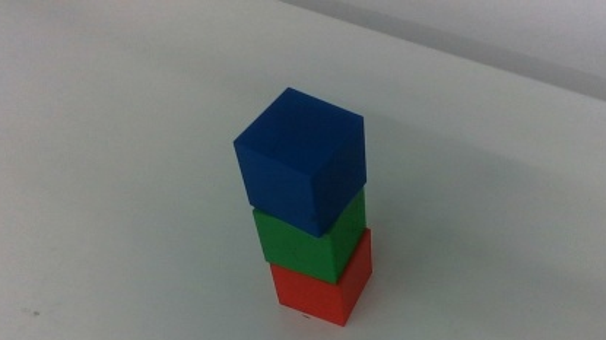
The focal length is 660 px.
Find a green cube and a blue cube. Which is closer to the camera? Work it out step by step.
Green cube: pixel (314, 256), depth: about 39.2 cm
Blue cube: pixel (301, 143), depth: about 33.7 cm
Comparison: 33.7 < 39.2
Answer: blue cube
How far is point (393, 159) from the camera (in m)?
0.522
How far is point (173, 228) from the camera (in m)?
0.497
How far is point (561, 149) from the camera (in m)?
0.518
